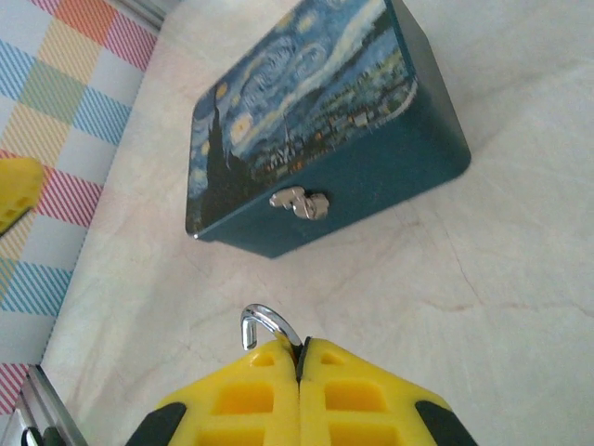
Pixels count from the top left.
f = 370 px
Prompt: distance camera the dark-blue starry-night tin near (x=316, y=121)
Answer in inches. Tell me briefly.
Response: Somewhere near 7.4 inches.

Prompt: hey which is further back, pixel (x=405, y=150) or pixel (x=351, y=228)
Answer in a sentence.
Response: Pixel (x=351, y=228) is deeper.

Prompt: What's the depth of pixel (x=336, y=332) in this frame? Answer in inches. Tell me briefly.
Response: About 9.1 inches from the camera.

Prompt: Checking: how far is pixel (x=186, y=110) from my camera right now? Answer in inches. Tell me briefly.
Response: Roughly 20.2 inches from the viewpoint.

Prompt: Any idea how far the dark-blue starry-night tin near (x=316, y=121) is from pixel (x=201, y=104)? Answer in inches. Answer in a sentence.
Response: I'd say 5.6 inches.

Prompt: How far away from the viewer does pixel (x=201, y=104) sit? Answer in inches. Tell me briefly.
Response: Roughly 11.6 inches from the viewpoint.

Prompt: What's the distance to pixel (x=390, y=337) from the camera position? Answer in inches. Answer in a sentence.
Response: I'd estimate 8.1 inches.

